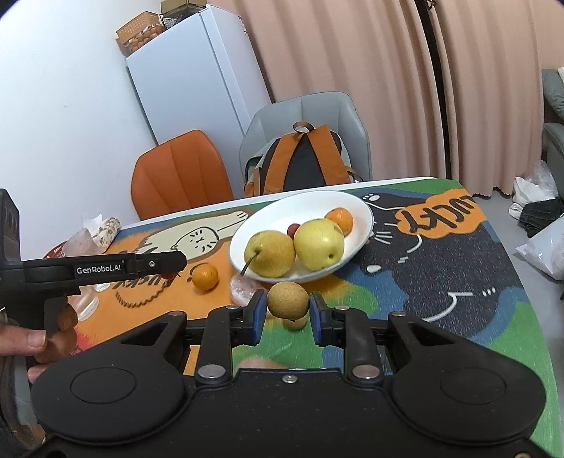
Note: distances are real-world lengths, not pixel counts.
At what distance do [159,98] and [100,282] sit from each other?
128.1cm

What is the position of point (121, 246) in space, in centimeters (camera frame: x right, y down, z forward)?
(-47.9, 3.9, 63.5)

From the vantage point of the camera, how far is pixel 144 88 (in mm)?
1043

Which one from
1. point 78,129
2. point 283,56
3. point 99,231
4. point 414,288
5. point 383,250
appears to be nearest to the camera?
point 414,288

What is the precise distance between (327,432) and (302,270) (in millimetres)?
303

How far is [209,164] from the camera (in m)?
1.108

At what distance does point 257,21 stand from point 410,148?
47.64 inches

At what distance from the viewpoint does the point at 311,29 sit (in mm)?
1151

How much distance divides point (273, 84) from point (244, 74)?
1.066ft

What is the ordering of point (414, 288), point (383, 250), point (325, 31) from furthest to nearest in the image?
point (325, 31) → point (383, 250) → point (414, 288)

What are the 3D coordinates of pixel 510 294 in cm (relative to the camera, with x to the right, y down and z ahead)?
(24.7, 6.9, 21.0)

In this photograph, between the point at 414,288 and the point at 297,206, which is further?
the point at 297,206

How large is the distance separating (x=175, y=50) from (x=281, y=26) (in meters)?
0.646

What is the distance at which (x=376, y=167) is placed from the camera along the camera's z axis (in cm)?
155.0

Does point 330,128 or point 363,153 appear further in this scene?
point 330,128

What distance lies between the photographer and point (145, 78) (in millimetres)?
1010

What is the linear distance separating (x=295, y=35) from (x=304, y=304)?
61.79 inches

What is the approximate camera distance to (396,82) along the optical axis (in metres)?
1.239

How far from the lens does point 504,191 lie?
1.387 m

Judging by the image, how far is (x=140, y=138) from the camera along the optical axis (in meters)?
1.140

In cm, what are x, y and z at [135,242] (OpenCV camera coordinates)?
(-41.5, 2.8, 61.8)

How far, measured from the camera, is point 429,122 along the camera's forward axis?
1.305 meters

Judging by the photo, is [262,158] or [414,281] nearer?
[414,281]
